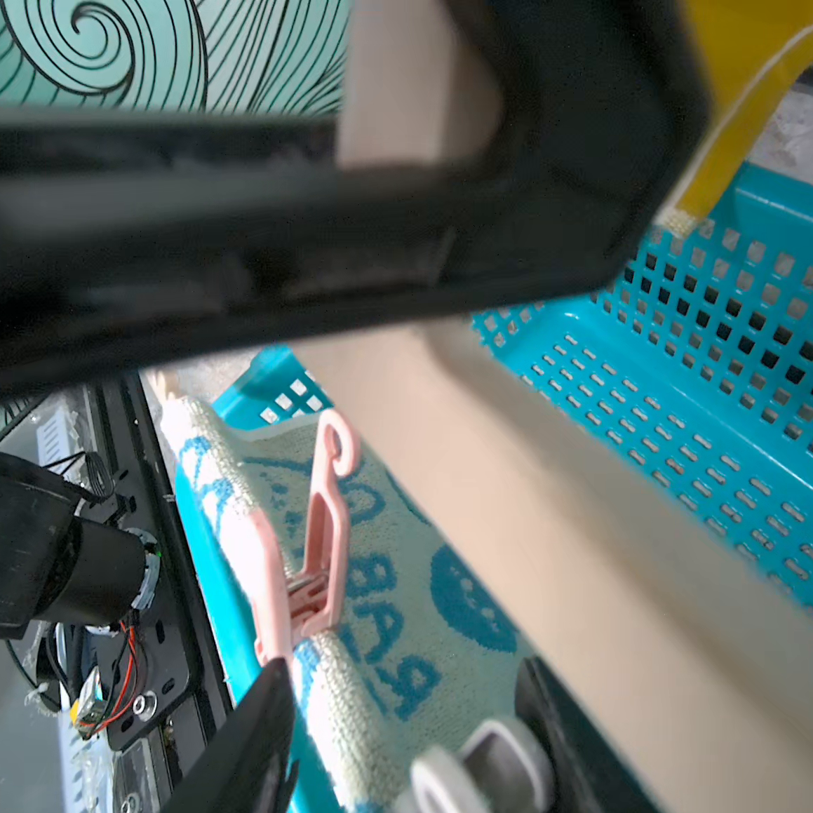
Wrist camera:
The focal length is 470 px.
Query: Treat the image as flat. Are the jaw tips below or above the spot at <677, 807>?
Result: above
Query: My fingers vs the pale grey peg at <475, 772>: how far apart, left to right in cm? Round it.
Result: right 1
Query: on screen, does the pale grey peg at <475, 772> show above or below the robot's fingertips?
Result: below
